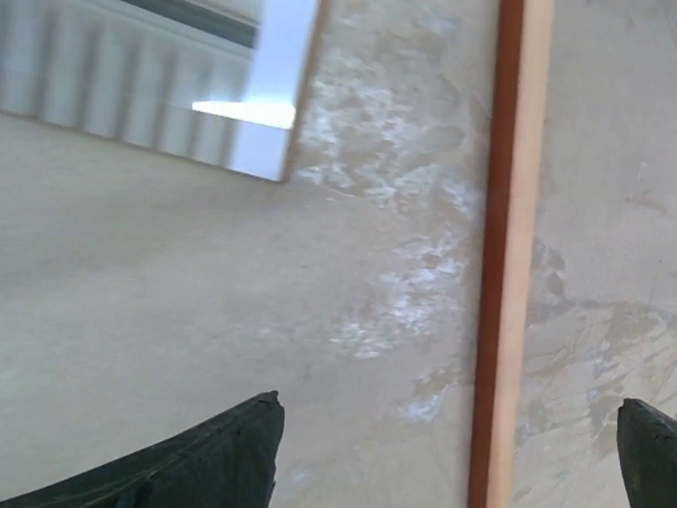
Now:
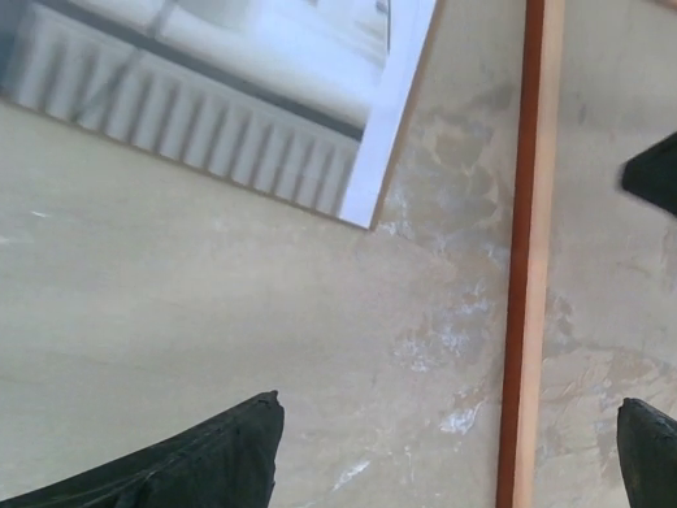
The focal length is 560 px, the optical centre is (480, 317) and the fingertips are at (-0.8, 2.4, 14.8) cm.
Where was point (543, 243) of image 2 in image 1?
[530, 183]
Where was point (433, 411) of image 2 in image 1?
[387, 402]
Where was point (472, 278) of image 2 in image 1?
[433, 234]
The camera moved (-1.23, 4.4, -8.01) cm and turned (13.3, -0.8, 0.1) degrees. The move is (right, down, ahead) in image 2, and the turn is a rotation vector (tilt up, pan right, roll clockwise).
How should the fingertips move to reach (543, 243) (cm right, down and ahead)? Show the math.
In image 1: (530, 183)
Lens distortion: small
Corrected for the turn = (530, 183) rotated by (-13.3, 0.8, -0.1) degrees = (536, 315)
Disparity in y = 315 - 243 = 72 px
Pixels from centre = 315 - 317 = -2 px
Depth = (focal length * move down - pixels from centre * move ahead) / disparity = (560 * 4.4 - (-2) * (-8.01)) / 72 = (2464 - 16.02) / 72 = 2447.98 / 72 = 34.0 cm
Right of the camera = (x - centre x) * depth / focal length = (543 - 480) * 34.0 / 560 = 3.8 cm
Down from the camera = (y - centre y) * depth / focal length = (243 - 317) * 34.0 / 560 = -4.5 cm
Offset = (right, down, depth) - fingertips = (3.8, -4.5, 34.0) - (-0.8, 2.4, 14.8) = (4.6, -6.9, 19.2) cm
Between the fingers? no
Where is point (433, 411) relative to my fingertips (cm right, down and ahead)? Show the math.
In image 1: (387, 402)
Lens distortion: small
Corrected for the turn = (387, 402) rotated by (-13.3, 0.8, -0.1) degrees = (389, 542)
Disparity in y = 542 - 411 = 131 px
Pixels from centre = 542 - 317 = 225 px
Depth = (focal length * move down - pixels from centre * move ahead) / disparity = (560 * 4.4 - 225 * (-8.01)) / 131 = (2464 - (-1802.25)) / 131 = 4266.25 / 131 = 32.6 cm
Right of the camera = (x - centre x) * depth / focal length = (433 - 480) * 32.6 / 560 = -2.7 cm
Down from the camera = (y - centre y) * depth / focal length = (411 - 317) * 32.6 / 560 = 5.5 cm
Offset = (right, down, depth) - fingertips = (-2.7, 5.5, 32.6) - (-0.8, 2.4, 14.8) = (-1.9, 3.1, 17.8) cm
Between the fingers? no
